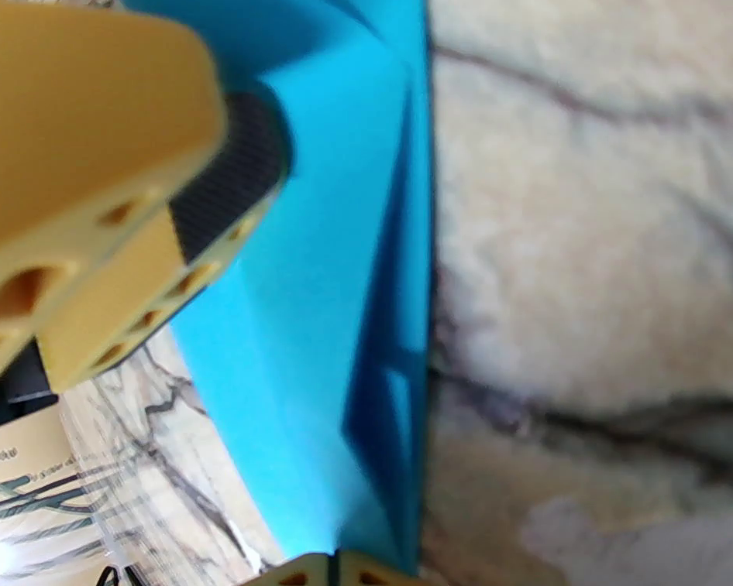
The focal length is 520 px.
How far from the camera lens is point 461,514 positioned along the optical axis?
6.8 centimetres

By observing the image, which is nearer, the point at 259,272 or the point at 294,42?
the point at 294,42

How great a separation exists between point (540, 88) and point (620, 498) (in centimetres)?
4.4

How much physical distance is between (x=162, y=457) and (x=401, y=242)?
0.16 meters

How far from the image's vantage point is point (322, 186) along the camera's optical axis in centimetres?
7.1

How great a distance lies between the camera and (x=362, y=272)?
2.73 inches

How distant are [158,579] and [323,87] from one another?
1.237 ft

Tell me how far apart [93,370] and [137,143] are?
0.211 ft

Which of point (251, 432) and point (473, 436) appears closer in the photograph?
point (473, 436)

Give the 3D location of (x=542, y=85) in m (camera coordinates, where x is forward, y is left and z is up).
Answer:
(0.045, -0.017, 0.020)

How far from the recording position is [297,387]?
0.09 metres

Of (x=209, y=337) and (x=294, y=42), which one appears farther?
(x=209, y=337)

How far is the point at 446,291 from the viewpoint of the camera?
0.201 feet

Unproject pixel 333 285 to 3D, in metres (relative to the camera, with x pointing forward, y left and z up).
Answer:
(0.075, 0.005, 0.001)

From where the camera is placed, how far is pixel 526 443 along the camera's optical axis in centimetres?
5.7

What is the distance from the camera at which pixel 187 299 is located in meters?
0.10

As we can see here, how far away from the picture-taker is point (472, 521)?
0.07 meters

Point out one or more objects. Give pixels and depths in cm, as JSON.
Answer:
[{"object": "pale scrap", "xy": [658, 557], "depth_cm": 4.6}]
